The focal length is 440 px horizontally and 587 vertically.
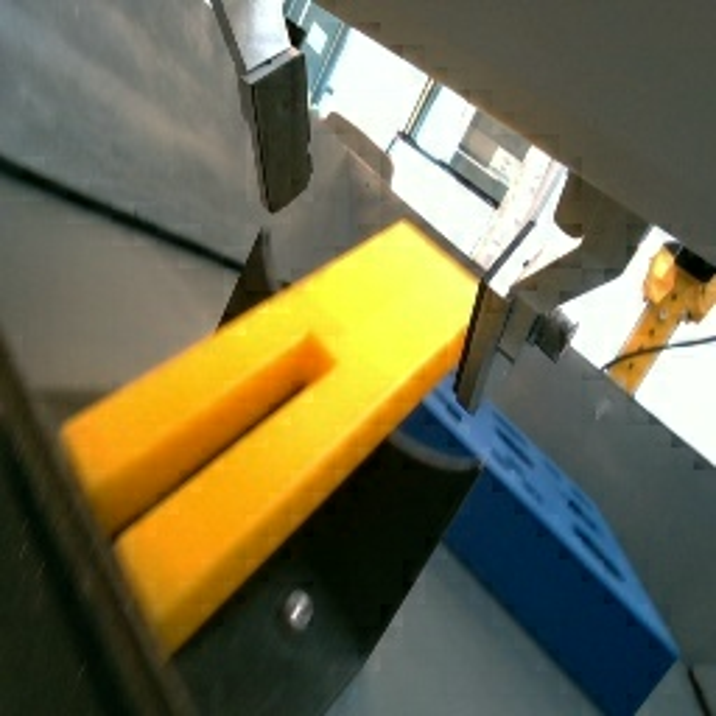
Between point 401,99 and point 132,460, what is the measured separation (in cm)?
346.5

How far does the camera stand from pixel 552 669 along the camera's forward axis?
260 mm

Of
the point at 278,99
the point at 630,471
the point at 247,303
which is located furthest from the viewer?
the point at 630,471

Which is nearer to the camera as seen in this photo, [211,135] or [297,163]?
[297,163]

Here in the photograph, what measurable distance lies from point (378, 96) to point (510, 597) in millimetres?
3435

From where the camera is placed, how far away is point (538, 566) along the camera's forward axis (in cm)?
26.9

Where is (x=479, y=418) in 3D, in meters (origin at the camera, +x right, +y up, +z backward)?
(0.111, -0.039, -0.374)

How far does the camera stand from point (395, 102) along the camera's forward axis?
324.4 cm

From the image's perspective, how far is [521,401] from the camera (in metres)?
0.545

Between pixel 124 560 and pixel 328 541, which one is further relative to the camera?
pixel 328 541

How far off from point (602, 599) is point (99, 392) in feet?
0.925

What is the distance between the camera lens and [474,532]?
281mm

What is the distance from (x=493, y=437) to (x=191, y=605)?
0.294 meters

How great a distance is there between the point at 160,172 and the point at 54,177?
88 mm

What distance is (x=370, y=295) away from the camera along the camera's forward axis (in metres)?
0.171

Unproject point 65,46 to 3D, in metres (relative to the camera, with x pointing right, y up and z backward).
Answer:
(-0.194, 0.160, -0.295)

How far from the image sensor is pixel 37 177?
27.1cm

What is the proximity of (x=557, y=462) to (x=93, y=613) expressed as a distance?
1.750 ft

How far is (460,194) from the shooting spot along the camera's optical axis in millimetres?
2254

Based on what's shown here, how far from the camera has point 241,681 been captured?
0.121 meters

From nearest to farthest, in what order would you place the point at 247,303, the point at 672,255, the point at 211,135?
the point at 247,303, the point at 211,135, the point at 672,255

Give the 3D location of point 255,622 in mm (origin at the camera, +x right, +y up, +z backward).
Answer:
(-30, -63, -138)
